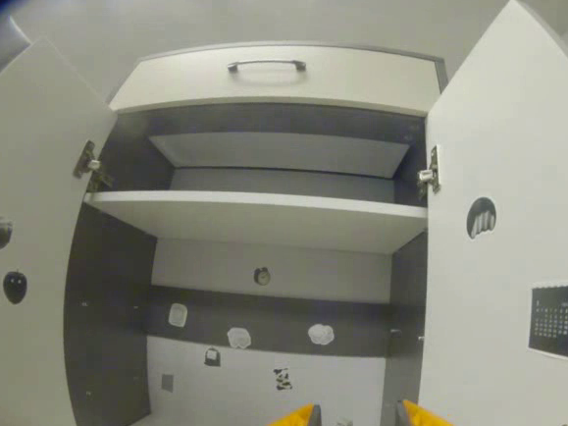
Q: How much distance lies between the point at (222, 119) and the point at (331, 166), point to point, in cm? Answer in a sentence.
A: The distance separating the point at (222, 119) and the point at (331, 166) is roughly 26.2 centimetres.
Q: the depth at the point at (518, 142), in cm? Answer in a sentence.
A: Measured from the camera, the point at (518, 142) is 18.8 centimetres away.
Q: Depth reading at the point at (331, 166), in cm? Use a full sentence.
A: The distance between the camera and the point at (331, 166) comes out to 66.1 centimetres.
Q: Tell me which of the point at (536, 415) and the point at (528, 88) sits nearer to the lens. Answer in a sentence.
A: Out of the point at (536, 415) and the point at (528, 88), closest to the camera is the point at (536, 415).
Q: the depth at the point at (222, 119), in cm? Answer in a sentence.
A: The camera sees the point at (222, 119) at a depth of 51.7 centimetres.
Q: what's the real distance the point at (528, 88) to the point at (536, 415)
In cm, please. Answer in a sentence.
A: Measured point to point, the point at (528, 88) and the point at (536, 415) are 26.7 centimetres apart.
Q: please estimate depth for the point at (224, 177)
In cm, please. Answer in a sentence.
A: The image puts the point at (224, 177) at a depth of 72.4 centimetres.
Q: How far away does the point at (213, 313) sit from the point where this was shot, in cm? Answer in a sentence.
A: The distance from the camera to the point at (213, 313) is 63.3 centimetres.
